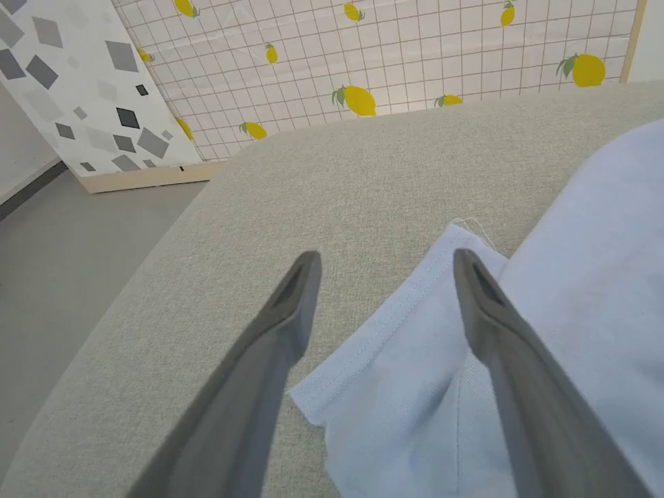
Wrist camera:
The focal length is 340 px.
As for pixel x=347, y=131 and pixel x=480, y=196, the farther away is pixel x=347, y=131.
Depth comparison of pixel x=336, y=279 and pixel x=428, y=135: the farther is pixel x=428, y=135.
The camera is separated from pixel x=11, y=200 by 59.7 inches.
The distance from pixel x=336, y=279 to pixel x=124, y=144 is 48.6 inches.
